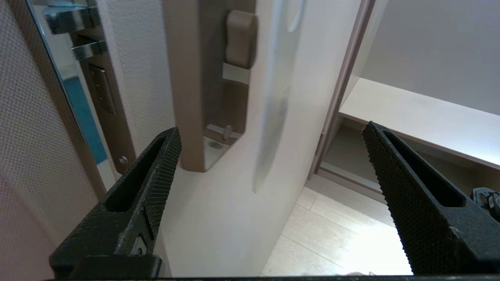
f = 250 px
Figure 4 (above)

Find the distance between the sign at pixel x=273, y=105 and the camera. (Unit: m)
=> approximately 0.393 m
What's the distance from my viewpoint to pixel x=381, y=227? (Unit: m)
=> approximately 1.191 m
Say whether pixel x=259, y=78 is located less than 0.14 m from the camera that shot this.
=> no
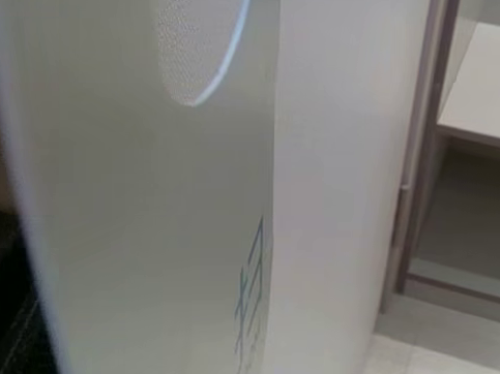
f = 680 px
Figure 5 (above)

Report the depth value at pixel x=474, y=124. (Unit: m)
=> approximately 1.114 m
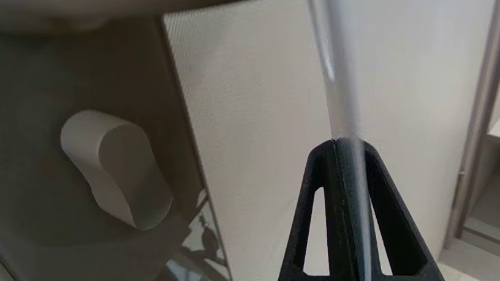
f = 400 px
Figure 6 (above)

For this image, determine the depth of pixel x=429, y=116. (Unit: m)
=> approximately 0.621 m
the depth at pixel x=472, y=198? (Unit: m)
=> approximately 1.080 m
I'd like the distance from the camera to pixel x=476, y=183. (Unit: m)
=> approximately 1.056 m
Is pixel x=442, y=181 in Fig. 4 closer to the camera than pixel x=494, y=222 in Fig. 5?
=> yes
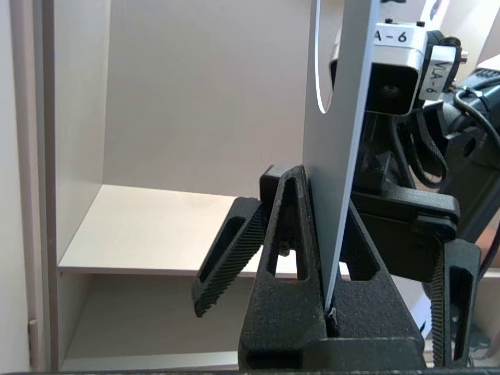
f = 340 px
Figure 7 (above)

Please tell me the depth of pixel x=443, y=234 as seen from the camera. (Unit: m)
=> approximately 0.163 m
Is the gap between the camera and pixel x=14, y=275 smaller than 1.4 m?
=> yes
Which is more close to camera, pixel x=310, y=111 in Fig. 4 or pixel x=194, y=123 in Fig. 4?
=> pixel x=194, y=123 in Fig. 4
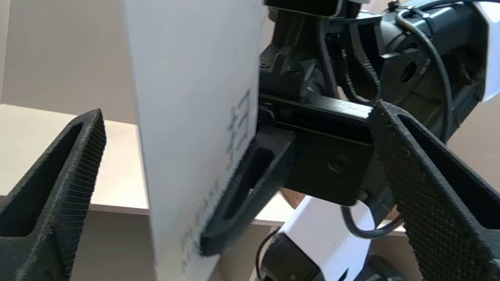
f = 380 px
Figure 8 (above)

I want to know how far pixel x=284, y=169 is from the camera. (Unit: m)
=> approximately 0.180 m
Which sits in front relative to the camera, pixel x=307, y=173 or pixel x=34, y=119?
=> pixel x=307, y=173
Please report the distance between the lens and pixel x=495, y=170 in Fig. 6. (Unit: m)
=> approximately 1.229 m
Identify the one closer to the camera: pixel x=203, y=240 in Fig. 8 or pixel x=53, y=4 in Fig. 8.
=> pixel x=203, y=240 in Fig. 8
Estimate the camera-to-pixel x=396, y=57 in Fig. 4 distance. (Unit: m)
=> approximately 1.361 m
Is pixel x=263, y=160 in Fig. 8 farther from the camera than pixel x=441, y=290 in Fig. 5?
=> no
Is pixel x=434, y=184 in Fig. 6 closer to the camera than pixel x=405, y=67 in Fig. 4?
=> yes
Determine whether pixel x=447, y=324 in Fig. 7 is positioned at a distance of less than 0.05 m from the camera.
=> no
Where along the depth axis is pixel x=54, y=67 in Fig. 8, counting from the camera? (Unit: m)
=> approximately 1.125 m
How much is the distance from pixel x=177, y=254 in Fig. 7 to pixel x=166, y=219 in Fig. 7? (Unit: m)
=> approximately 0.186 m
